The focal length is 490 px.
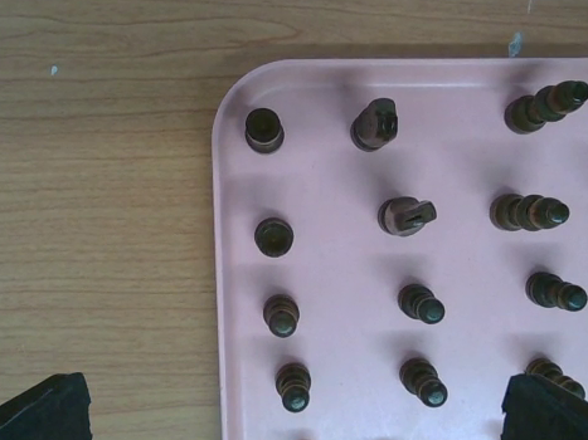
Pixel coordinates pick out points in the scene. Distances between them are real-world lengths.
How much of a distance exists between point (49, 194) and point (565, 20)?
24.6 centimetres

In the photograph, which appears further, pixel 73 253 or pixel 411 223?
pixel 73 253

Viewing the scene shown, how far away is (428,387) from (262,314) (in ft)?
0.250

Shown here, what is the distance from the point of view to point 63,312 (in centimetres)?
21.8

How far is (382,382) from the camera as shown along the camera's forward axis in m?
0.223

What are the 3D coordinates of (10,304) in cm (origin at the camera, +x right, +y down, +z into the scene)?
(-12.6, 3.8, 21.7)

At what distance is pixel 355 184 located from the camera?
0.722ft

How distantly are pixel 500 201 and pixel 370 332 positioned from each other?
82mm

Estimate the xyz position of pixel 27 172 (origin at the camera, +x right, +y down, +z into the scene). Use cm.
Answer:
(-11.8, -2.1, 21.6)

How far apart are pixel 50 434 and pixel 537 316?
21.0 cm

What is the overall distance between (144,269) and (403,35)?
157 millimetres

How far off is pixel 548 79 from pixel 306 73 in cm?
10.9

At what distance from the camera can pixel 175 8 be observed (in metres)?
0.217

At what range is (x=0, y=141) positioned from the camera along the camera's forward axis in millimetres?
215

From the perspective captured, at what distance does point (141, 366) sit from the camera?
0.220m

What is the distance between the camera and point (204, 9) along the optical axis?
218 millimetres

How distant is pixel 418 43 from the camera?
0.729 ft

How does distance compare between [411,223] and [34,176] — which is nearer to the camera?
[411,223]

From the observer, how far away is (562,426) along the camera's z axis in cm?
7.4

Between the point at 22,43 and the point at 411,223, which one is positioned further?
the point at 22,43

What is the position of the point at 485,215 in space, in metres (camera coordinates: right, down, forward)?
(0.087, -0.002, 0.223)
